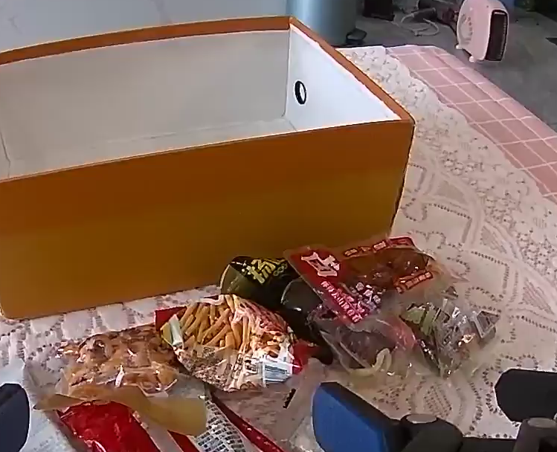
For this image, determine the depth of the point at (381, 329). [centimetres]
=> Roughly 32.6 cm
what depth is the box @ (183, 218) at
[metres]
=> Roughly 0.341 m
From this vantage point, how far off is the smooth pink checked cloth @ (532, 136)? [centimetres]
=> Roughly 62.0 cm
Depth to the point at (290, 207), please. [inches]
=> Roughly 14.5 in
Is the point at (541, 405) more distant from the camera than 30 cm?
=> No
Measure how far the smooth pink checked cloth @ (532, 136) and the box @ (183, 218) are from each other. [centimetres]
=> Roughly 47.6 cm
